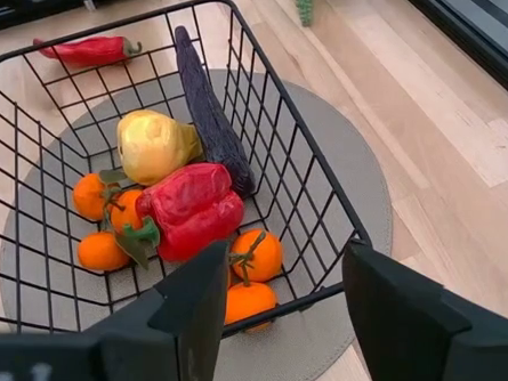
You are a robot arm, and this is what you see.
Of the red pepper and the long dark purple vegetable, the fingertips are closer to the red pepper.
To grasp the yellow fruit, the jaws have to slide left.
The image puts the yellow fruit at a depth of 12.6 inches.
